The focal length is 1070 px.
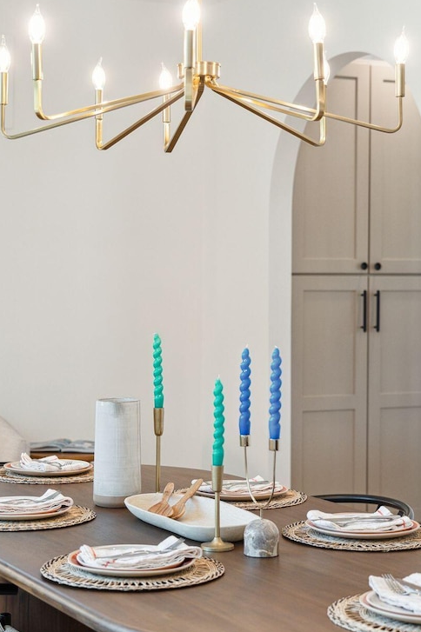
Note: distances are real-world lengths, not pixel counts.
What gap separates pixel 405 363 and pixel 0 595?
3.46 m

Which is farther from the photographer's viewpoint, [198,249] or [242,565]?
[198,249]

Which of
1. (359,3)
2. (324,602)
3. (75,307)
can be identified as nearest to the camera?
(324,602)

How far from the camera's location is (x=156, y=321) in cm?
570

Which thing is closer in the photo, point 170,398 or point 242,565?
point 242,565

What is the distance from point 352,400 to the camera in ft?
18.7

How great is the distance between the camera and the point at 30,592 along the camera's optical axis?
2.16 metres

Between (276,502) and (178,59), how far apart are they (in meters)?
3.41

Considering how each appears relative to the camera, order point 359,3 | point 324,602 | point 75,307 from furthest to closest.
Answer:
point 75,307 > point 359,3 > point 324,602

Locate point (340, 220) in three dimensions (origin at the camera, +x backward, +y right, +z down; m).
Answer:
(-5.65, 0.69, -0.51)

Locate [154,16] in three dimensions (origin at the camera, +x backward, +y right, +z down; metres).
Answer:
(-5.66, -0.30, -1.59)

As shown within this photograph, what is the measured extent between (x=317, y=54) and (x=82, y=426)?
3.58 metres

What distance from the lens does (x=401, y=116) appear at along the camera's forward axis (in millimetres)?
2827

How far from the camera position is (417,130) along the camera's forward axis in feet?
19.1

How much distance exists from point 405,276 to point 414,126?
32.3 inches

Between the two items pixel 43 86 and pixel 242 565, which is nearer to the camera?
pixel 242 565

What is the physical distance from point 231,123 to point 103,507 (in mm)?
3080

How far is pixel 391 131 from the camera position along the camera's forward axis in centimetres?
274

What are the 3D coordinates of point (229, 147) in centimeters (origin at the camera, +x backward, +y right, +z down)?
(-556, 10, -88)

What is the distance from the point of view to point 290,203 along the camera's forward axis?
5240 mm

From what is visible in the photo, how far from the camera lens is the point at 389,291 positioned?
577 cm

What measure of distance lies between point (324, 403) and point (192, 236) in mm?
1141

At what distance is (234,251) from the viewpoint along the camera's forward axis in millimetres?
5519
